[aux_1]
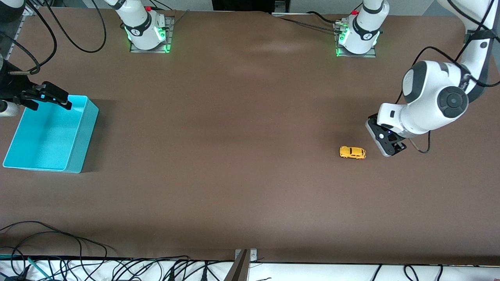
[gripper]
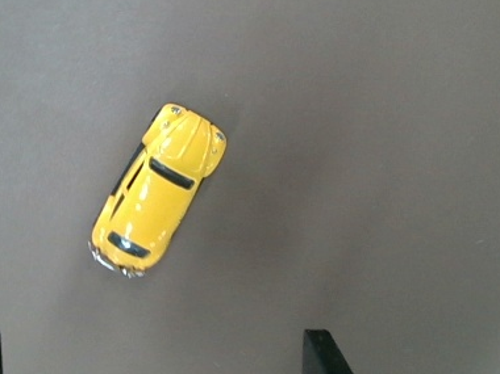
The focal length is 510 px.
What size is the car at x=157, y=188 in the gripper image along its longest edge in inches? 4.3 inches
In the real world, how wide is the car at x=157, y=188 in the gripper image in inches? 1.7 inches
